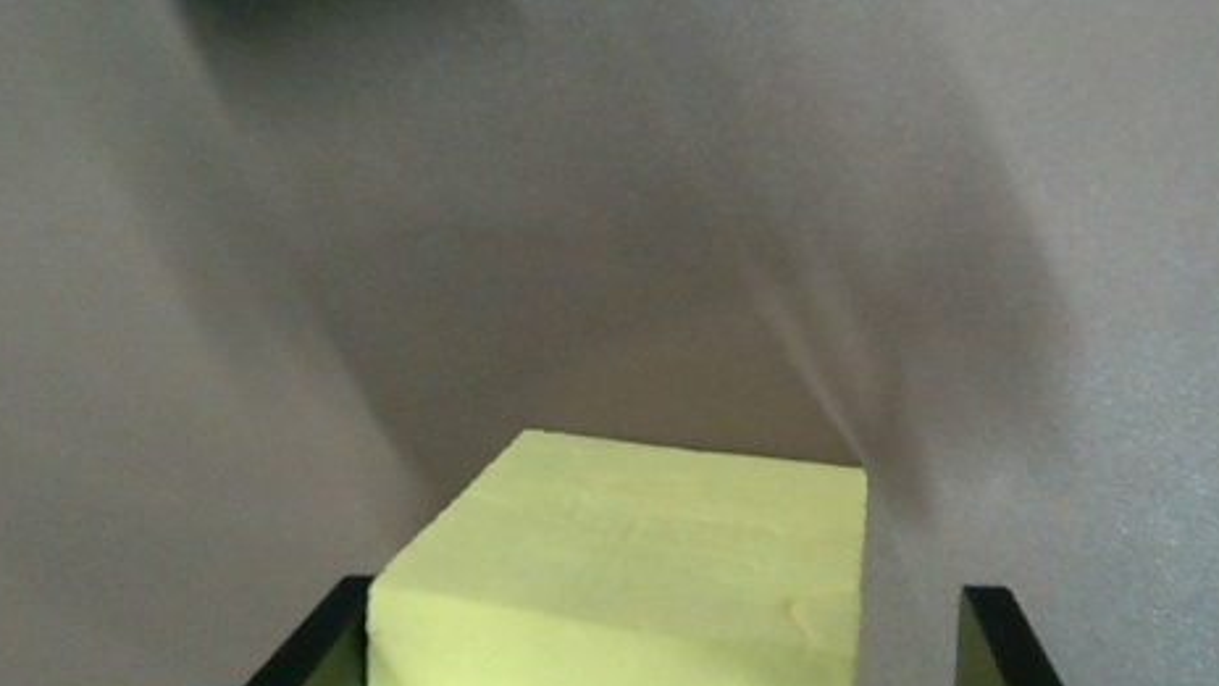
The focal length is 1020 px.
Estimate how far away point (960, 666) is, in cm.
15.0
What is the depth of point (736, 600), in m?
0.132
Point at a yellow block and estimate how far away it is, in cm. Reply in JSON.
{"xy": [613, 642], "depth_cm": 12.6}
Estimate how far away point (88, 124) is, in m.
0.191
